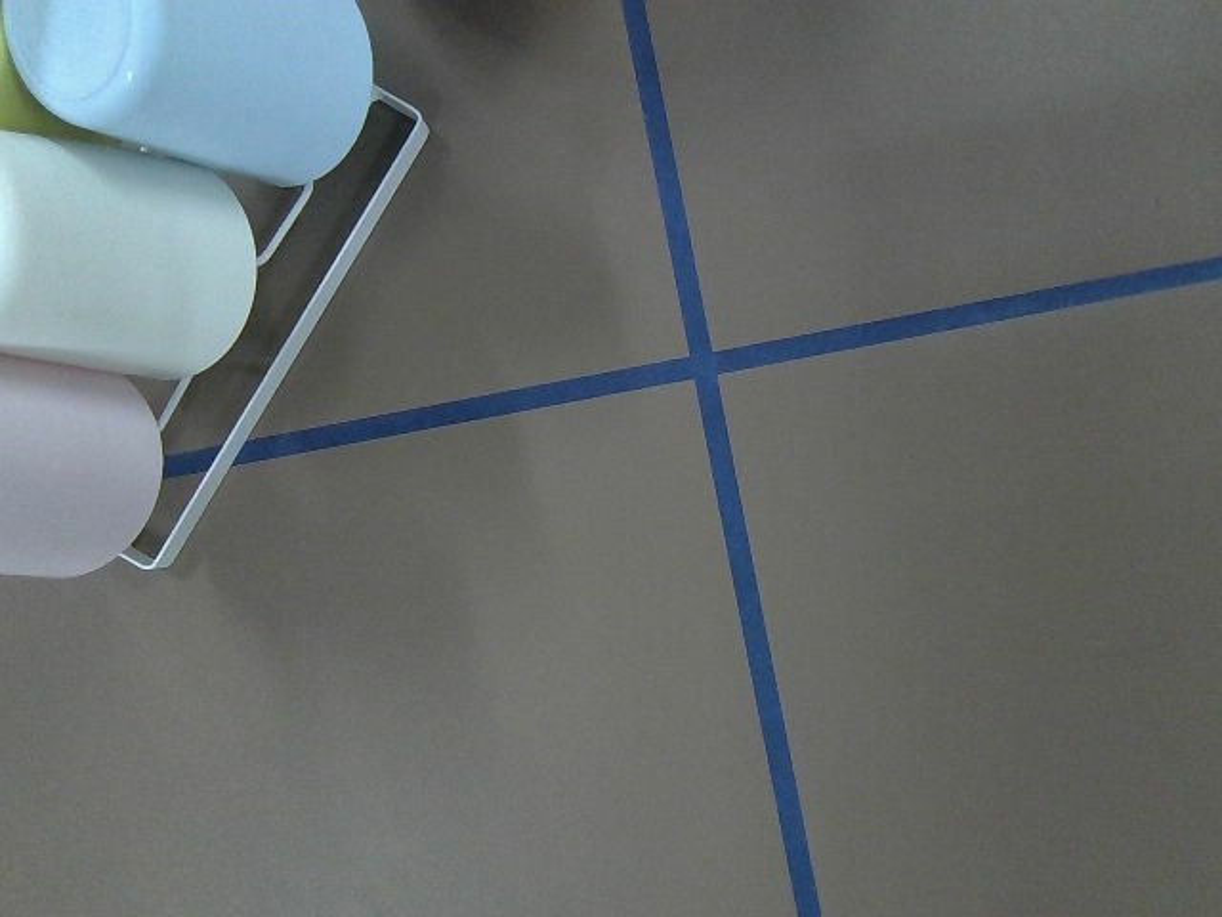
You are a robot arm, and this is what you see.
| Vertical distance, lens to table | 38.4 centimeters |
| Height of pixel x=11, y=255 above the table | 15.2 centimeters |
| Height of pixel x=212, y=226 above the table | 10.3 centimeters |
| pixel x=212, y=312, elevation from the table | 9.7 centimeters |
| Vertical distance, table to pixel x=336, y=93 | 10.2 centimeters |
